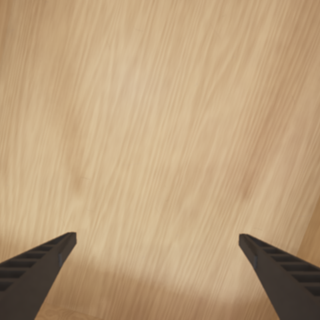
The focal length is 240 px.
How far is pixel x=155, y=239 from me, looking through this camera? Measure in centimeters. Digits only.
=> 15.4
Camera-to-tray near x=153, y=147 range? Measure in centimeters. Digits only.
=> 14.7
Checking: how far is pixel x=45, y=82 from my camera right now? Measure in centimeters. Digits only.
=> 14.2
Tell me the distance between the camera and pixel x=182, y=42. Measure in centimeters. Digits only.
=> 14.0
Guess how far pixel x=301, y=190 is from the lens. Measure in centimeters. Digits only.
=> 15.0
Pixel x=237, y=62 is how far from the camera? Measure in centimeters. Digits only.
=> 14.1
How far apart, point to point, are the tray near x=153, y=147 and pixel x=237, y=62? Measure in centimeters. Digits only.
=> 6.9
